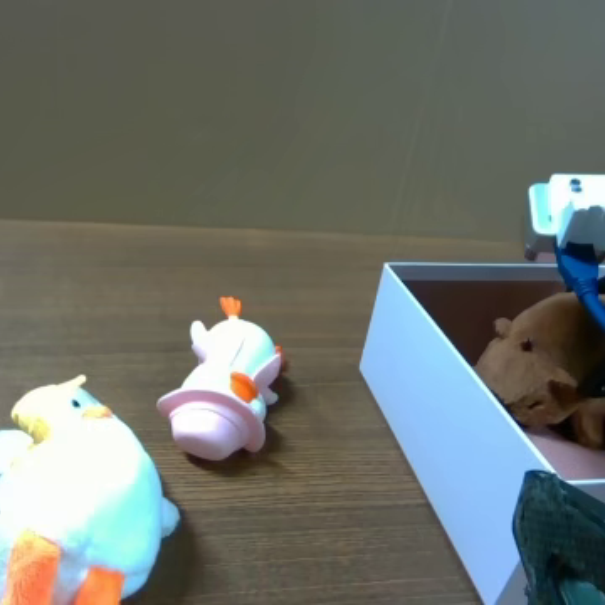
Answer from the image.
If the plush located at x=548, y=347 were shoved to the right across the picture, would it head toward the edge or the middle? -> The edge.
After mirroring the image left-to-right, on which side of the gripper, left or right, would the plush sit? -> Left.
